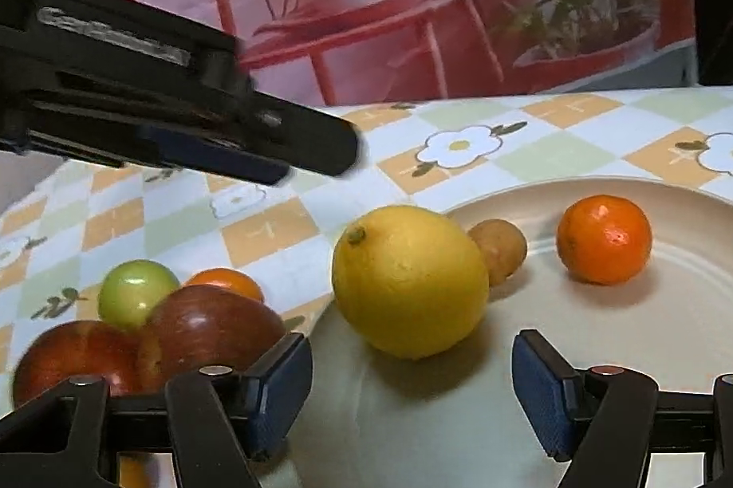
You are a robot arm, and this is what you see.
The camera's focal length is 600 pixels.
Q1. If you listed the objects in the order a Hebrew reader scans a line, which comes first, the green apple or the lemon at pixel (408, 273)?
A1. The lemon

Q2. Which way should the camera pan to push the green apple out of the frame as quickly as possible: right or left?
A2. Right

Q3. In this frame rotated by 180 degrees, is the lemon to the left or right of the orange at pixel (604, 234)?
A3. Right

